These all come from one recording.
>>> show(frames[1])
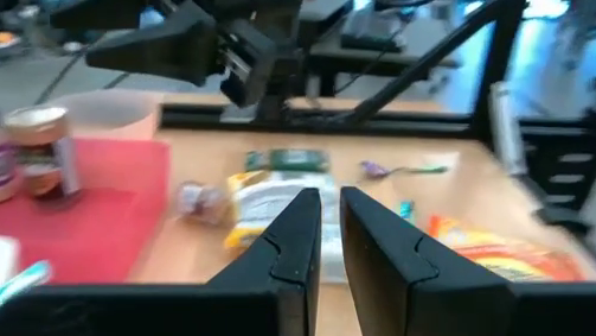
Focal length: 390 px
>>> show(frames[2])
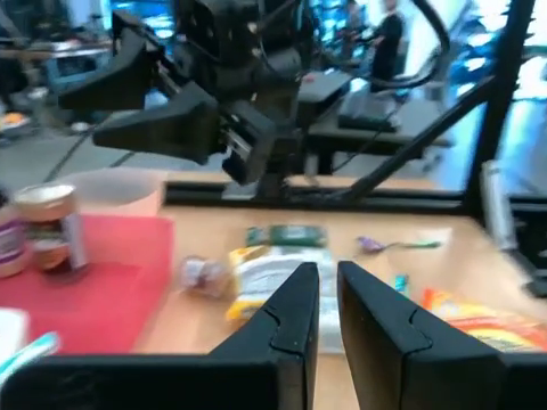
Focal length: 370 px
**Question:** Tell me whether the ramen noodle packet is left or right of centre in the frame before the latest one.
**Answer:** right

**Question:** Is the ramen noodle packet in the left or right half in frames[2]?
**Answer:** right

